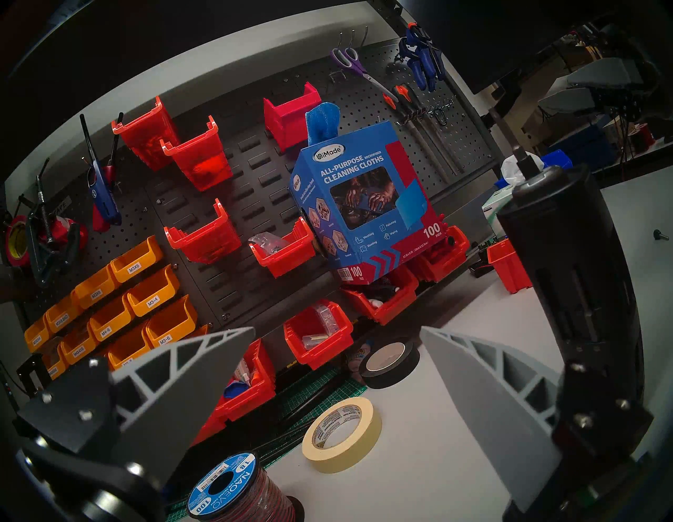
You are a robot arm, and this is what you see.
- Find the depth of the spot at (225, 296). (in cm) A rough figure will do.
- 56 cm
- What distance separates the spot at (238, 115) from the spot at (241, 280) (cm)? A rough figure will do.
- 41 cm
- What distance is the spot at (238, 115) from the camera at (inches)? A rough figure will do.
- 23 in
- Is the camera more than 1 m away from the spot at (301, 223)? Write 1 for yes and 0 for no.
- 0
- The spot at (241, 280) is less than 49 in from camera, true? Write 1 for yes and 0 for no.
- 1
